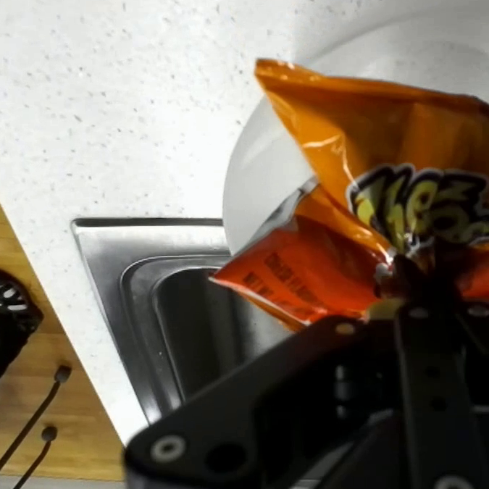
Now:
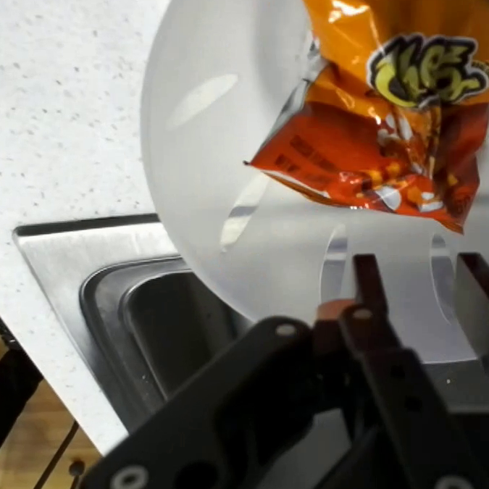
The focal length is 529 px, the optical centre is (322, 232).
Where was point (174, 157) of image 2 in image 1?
[240, 191]
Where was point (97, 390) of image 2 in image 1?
[117, 361]
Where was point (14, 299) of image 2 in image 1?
[60, 277]
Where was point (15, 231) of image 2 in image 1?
[74, 222]
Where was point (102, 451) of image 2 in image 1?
[111, 416]
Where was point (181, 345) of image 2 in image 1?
[197, 329]
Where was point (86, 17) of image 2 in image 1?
[168, 64]
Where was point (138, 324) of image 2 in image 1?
[162, 308]
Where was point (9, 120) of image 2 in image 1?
[87, 134]
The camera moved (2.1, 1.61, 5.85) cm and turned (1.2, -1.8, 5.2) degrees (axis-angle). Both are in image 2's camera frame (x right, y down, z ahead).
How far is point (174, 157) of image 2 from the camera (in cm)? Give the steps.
In image 1: (240, 191)
Lens distortion: small
With the camera's turn undone = (240, 191) rotated by (-1.2, 1.8, -5.2) degrees = (254, 209)
Parallax in x = 254 − 174 = 80 px
Pixels from centre = 254 − 322 = -68 px
Depth = (focal length × move right − pixels from centre × move ahead) ÷ parallax = (529 × 2.1 − (-68) × 5.85) ÷ 80 = (1110.9 − (-397.8)) ÷ 80 = 1508.7 ÷ 80 = 18.9 cm
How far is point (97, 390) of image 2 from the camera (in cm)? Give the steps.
In image 1: (117, 361)
Lens distortion: small
With the camera's turn undone = (117, 361) rotated by (-1.2, 1.8, -5.2) degrees = (148, 389)
Parallax in x = 148 − 97 = 51 px
Pixels from centre = 148 − 322 = -174 px
Depth = (focal length × move right − pixels from centre × move ahead) ÷ parallax = (529 × 2.1 − (-174) × 5.85) ÷ 51 = (1110.9 − (-1017.9)) ÷ 51 = 2128.8 ÷ 51 = 41.7 cm
